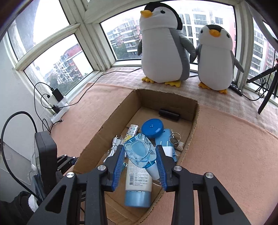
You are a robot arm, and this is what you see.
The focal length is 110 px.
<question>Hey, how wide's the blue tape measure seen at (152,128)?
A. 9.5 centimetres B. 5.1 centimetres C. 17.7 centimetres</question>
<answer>B</answer>
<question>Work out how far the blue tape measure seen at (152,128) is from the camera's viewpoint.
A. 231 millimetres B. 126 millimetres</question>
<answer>A</answer>
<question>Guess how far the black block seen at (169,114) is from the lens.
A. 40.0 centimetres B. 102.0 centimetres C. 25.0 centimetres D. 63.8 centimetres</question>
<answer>C</answer>
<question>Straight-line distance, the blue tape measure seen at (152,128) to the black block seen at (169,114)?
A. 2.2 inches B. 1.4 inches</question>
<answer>A</answer>
